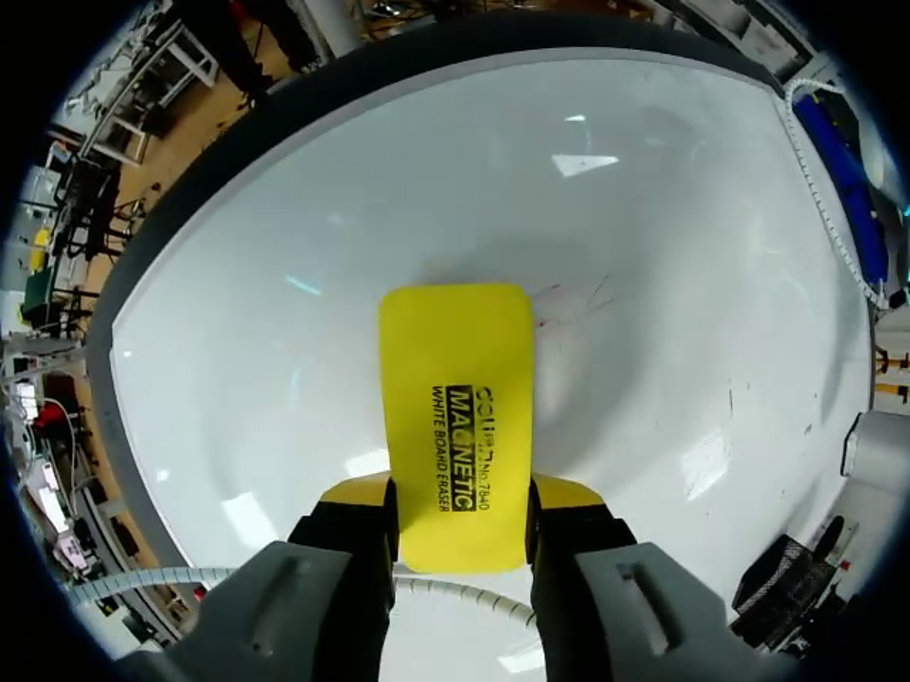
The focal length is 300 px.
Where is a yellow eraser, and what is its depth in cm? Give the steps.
Position in the image: (457, 344)
Endpoints: (387, 428), (531, 428)
Apparent span = 531 - 387 = 144 px
Physical span ~ 4.4 cm
Depth = focal length * physical span / apparent span = 300 * 4.4 / 144 = 9.2 cm
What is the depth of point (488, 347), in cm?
8.8
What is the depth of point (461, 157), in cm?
11.9
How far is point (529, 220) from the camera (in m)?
0.118
